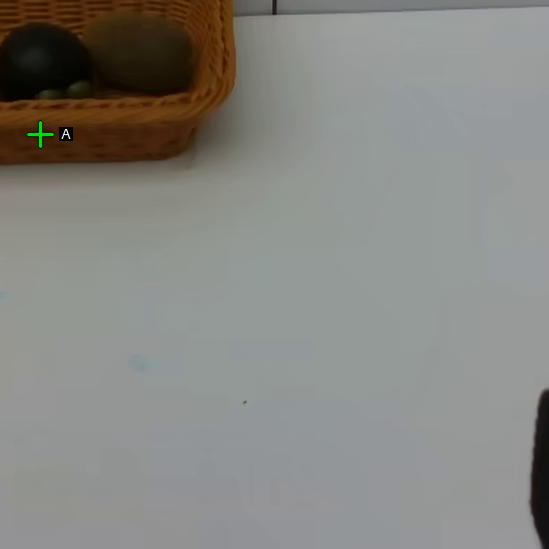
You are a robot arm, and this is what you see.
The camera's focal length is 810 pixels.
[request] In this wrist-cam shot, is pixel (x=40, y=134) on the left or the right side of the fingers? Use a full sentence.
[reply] To center on pixel (x=40, y=134), the arm must translate left.
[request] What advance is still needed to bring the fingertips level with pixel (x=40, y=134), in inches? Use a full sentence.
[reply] The along-axis distance from the fingertips to pixel (x=40, y=134) works out to 15.7 in.
